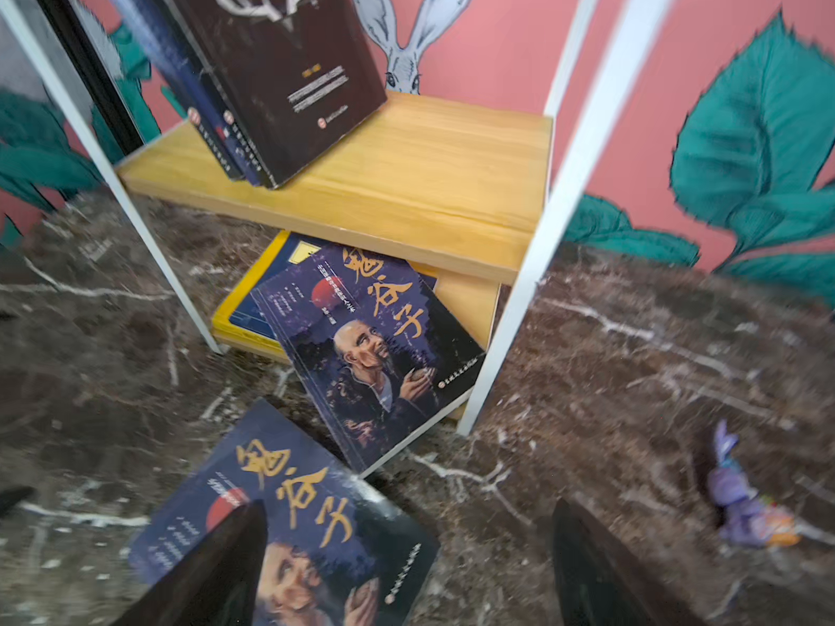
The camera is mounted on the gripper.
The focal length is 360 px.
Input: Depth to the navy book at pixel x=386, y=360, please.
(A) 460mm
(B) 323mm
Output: B
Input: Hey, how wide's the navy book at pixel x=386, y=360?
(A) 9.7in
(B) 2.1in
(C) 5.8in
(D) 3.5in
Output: C
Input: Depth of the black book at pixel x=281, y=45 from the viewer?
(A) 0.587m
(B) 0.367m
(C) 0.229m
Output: C
